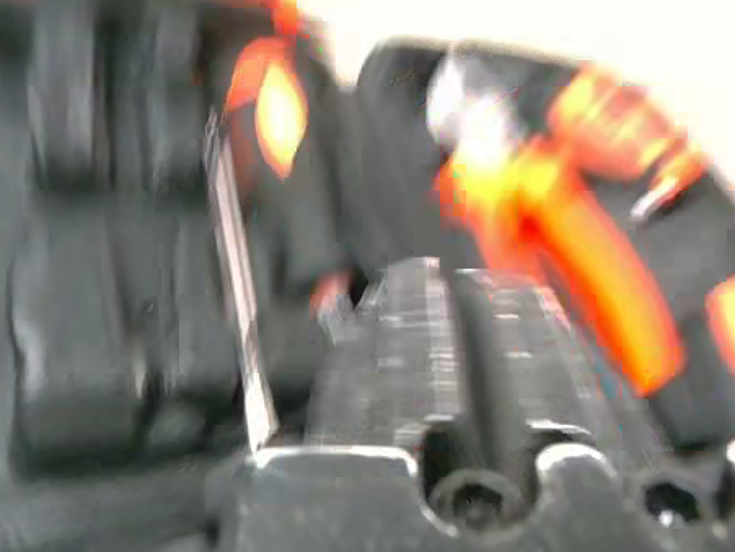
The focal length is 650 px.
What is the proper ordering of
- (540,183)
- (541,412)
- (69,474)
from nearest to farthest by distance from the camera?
(541,412)
(69,474)
(540,183)

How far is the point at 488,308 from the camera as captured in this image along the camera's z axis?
0.267ft

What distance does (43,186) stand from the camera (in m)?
0.142

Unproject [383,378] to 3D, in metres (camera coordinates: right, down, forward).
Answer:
(0.002, 0.011, 0.068)

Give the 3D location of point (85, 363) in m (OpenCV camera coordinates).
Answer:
(-0.050, 0.016, 0.118)

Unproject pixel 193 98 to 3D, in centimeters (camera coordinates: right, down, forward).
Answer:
(-4.5, -4.6, 16.8)

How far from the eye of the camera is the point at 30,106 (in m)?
0.152

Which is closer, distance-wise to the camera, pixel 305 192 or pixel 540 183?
pixel 305 192

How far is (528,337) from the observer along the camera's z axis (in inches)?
2.91

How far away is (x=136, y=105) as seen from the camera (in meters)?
0.162

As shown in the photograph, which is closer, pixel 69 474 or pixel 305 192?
pixel 69 474

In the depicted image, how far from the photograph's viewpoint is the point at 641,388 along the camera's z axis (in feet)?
0.533

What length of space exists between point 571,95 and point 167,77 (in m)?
0.133

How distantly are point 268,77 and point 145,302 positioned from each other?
7.3cm

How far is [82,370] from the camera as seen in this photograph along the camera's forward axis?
0.386ft

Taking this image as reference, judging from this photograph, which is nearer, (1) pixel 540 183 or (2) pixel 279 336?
(2) pixel 279 336

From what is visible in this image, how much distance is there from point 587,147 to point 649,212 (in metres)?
0.030

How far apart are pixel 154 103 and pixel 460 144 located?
0.090 m

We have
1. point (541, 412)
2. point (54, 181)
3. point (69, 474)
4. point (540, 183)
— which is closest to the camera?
point (541, 412)

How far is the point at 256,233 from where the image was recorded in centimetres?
14.6

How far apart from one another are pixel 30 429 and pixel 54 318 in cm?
2.0

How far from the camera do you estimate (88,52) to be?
0.526 ft

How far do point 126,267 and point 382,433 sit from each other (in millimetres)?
89
